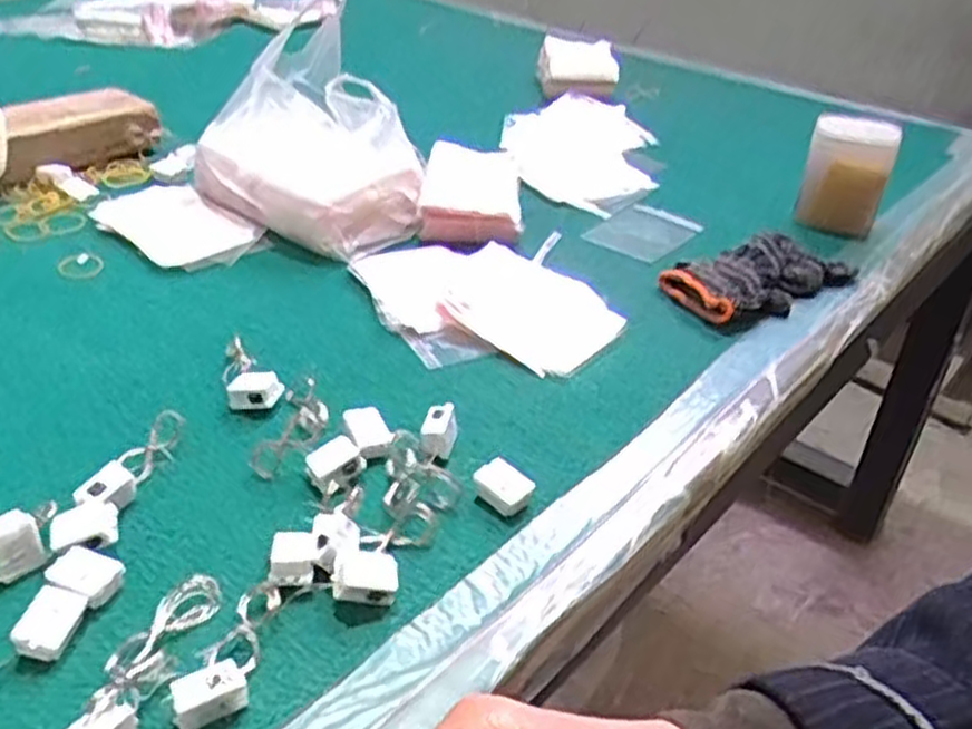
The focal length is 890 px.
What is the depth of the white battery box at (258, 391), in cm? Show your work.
Edges: (225, 389), (285, 389)
Actual size: about 3.4 cm
Size in pixels = 285 - 225 = 60 px
Distance = focal length * actual size / size in pixels = 890 * 3.4 / 60 = 50.4 cm
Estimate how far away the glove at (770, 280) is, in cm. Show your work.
Edges: (658, 287), (857, 269)
Actual size: about 14.5 cm
Size in pixels = sqrt((857 - 658)^2 + (287 - 269)^2) = 200 px
Distance = focal length * actual size / size in pixels = 890 * 14.5 / 200 = 64.5 cm
